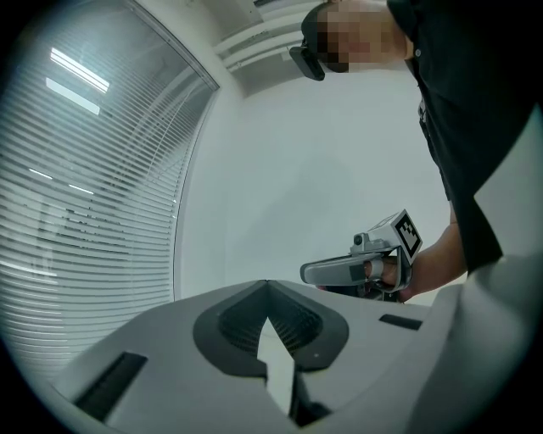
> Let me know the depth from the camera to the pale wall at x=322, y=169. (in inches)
23.4
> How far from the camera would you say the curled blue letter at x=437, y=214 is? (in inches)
Not found.
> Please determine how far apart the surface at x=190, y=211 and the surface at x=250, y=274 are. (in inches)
16.8
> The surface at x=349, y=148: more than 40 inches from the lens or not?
No.
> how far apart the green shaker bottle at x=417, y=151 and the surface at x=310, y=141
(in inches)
Not in frame.
